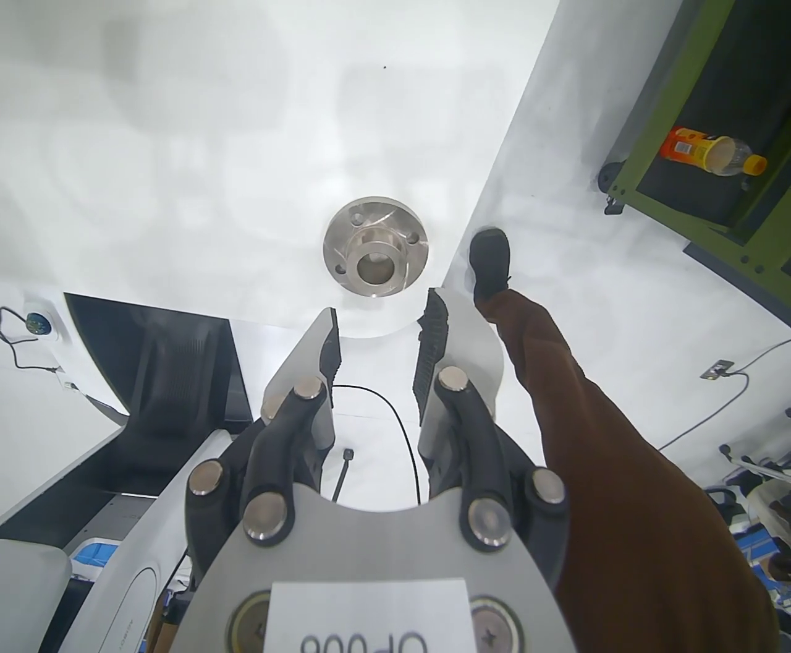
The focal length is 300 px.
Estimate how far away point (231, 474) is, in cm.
6.9
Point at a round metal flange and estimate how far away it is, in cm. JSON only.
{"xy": [374, 247], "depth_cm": 14.3}
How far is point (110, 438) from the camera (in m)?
0.554
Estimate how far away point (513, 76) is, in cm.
11.5
